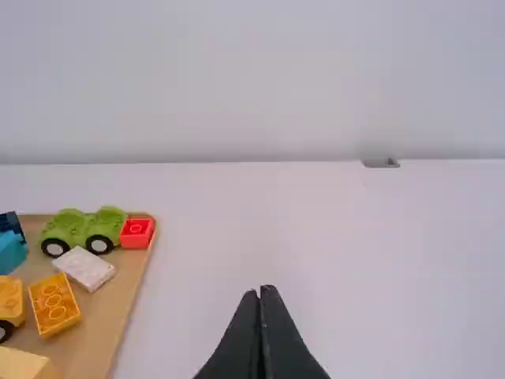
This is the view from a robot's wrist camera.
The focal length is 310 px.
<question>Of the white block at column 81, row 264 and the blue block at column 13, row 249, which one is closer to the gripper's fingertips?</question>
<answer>white block</answer>
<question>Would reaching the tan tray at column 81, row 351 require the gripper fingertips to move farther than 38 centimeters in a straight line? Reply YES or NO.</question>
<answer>NO.</answer>
